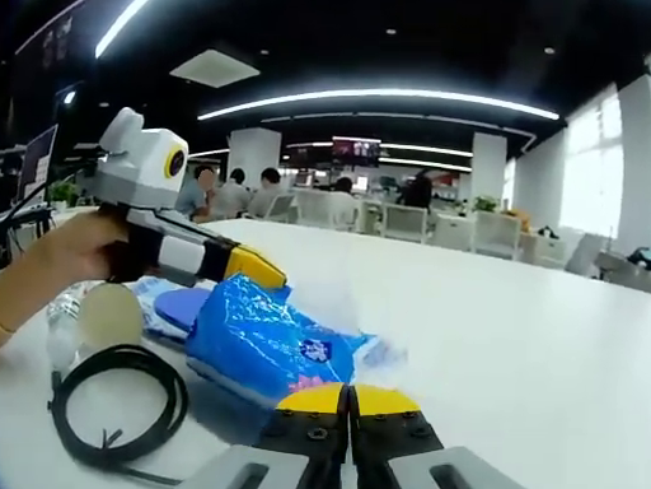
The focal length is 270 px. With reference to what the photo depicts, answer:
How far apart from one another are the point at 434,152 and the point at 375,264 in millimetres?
5223

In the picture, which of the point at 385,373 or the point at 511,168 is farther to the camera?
the point at 511,168

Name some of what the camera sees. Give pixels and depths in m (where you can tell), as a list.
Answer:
- clear bottle (61, 339)
- coiled black cable (117, 406)
- blue packet (262, 341): 0.139 m

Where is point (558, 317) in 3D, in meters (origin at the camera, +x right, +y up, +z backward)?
(0.402, -0.119, -0.324)

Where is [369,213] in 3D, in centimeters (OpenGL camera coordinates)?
(52.0, 37.4, -317.8)

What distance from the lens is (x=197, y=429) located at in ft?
0.444

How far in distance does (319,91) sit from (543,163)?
4311mm

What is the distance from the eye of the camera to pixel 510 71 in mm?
2240

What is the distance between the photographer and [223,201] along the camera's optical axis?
139.78 inches

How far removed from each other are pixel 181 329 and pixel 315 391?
212 millimetres

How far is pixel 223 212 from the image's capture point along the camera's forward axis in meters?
3.558

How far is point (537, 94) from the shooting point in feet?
8.135

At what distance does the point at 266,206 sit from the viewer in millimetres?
3184

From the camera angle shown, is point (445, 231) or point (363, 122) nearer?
point (445, 231)

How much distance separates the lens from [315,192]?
279.8 cm

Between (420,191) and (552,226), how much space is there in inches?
104.80

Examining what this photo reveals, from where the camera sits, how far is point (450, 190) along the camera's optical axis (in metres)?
5.026
